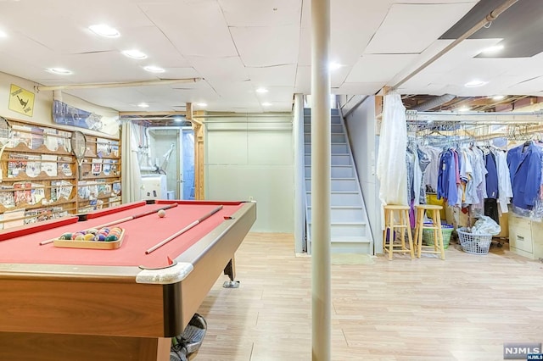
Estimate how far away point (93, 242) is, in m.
1.355
